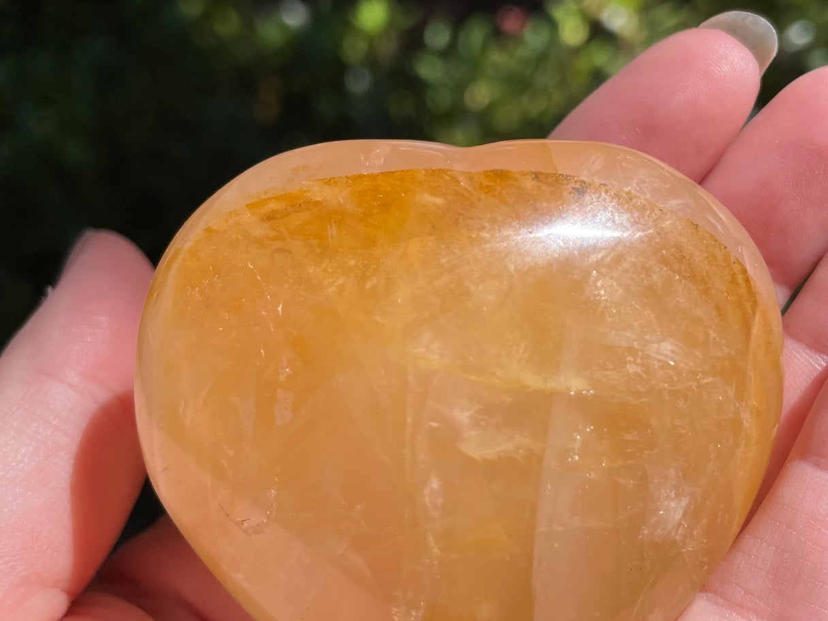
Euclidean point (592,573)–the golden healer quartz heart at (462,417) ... 2.2 centimetres
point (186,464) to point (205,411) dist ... 0.7 centimetres
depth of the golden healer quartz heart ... 17.0 centimetres
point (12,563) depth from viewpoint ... 17.6 centimetres
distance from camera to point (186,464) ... 17.5 centimetres
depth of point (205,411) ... 17.3 centimetres
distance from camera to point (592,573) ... 17.4 centimetres
